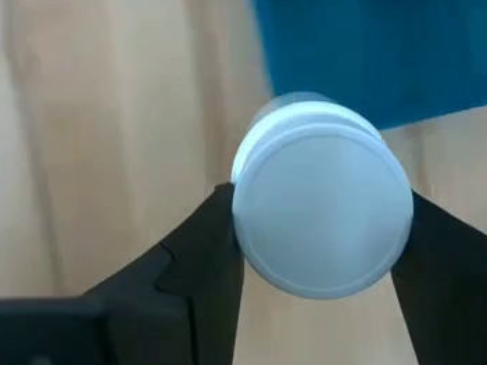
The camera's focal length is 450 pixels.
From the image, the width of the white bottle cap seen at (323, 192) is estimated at 3.5 cm.
